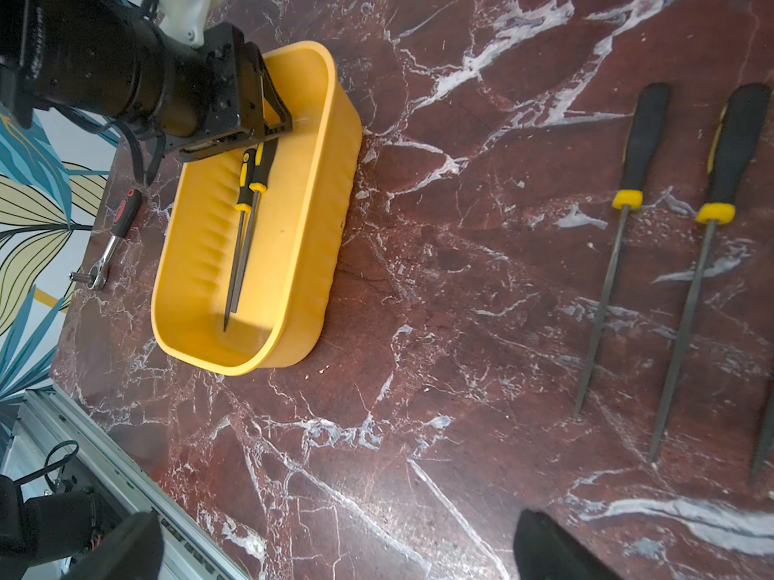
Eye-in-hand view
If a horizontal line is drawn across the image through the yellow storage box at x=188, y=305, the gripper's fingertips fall below it.
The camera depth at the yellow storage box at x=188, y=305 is 363 millimeters.
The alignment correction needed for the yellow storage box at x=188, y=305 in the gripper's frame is 147 millimeters left and 64 millimeters down.
